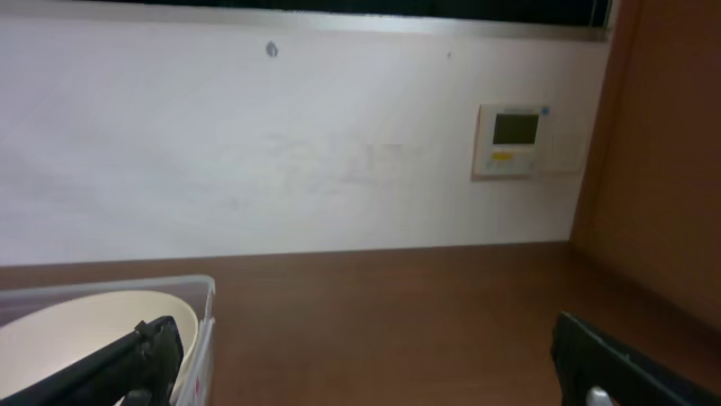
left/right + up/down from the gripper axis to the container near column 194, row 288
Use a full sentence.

Move the gripper 161 millimeters left and 154 millimeters down.

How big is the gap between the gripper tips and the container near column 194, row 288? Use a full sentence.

The container sits 311 millimeters from the gripper's fingertips.

